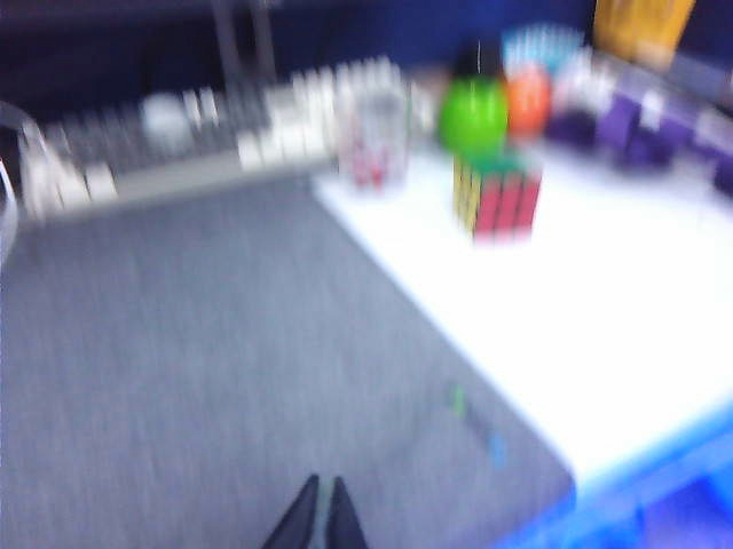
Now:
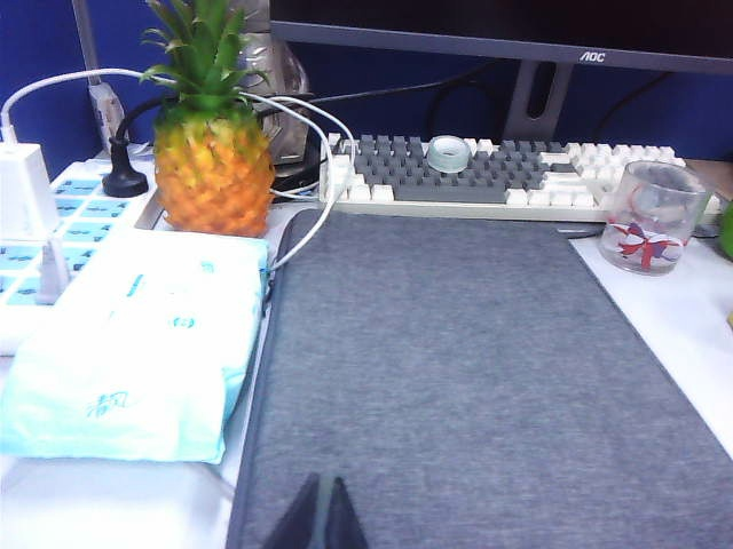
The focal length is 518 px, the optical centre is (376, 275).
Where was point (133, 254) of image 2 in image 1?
out of view
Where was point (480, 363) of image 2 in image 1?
[221, 326]
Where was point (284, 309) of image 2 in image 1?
out of view
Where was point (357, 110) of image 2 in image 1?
[57, 107]
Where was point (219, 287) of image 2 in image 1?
out of view
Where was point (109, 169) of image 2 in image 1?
out of view
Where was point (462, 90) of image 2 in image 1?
[167, 59]
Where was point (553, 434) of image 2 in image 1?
[294, 366]
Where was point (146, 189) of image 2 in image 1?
out of view
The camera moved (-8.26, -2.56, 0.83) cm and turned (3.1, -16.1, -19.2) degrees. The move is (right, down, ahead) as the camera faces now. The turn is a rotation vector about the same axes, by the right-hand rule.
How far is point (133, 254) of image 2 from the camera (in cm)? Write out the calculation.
Match in image 1: out of view, so can't triangulate
Estimated depth ≈ 36.7 cm
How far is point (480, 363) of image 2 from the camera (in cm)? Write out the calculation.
Match in image 1: (221, 326)
Lens distortion: small
Corrected for the turn = (221, 326) rotated by (-3.1, 16.1, 19.2) degrees = (356, 323)
Parallax in x = 356 - 480 = -124 px
Pixels from centre = 356 - 376 = -20 px
Depth = (focal length * move right - pixels from centre * move ahead) / parallax = (518 * (-8.26) - (-20) * 0.83) / (-124) = (-4278.68 - (-16.6)) / (-124) = -4262.08 / (-124) = 34.4 cm
